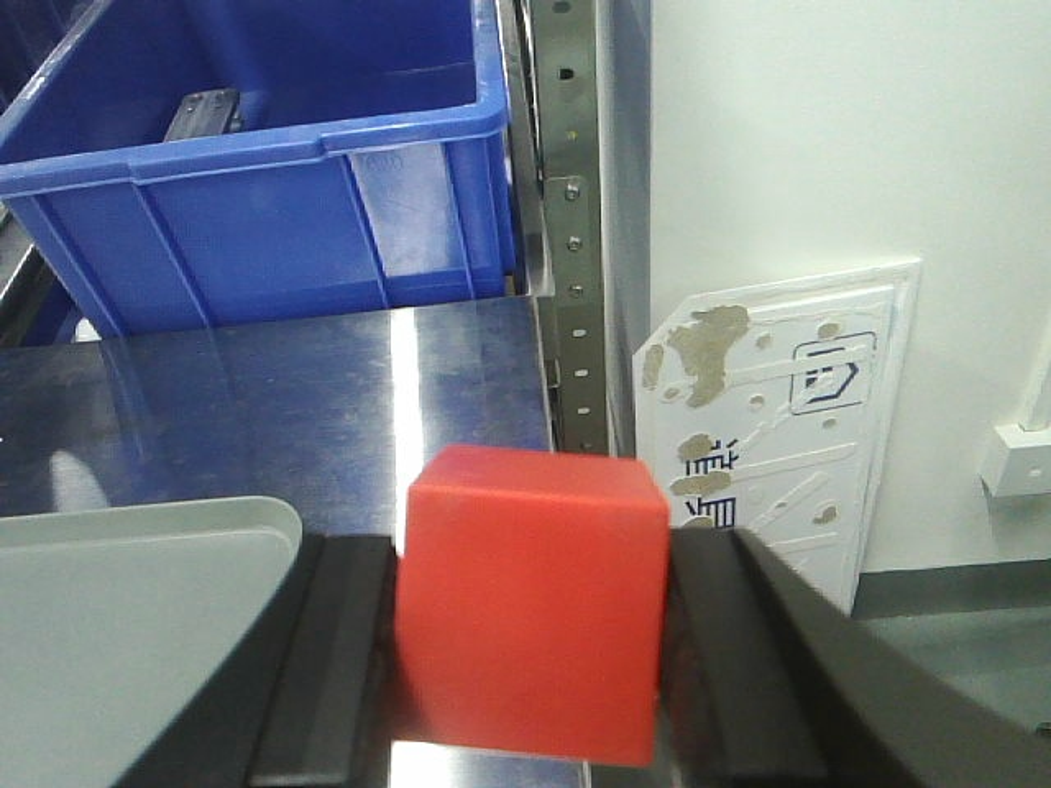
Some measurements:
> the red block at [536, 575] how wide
Approximately 0.032m
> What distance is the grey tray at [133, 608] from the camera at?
Approximately 0.375m
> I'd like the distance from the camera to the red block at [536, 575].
Approximately 0.097m
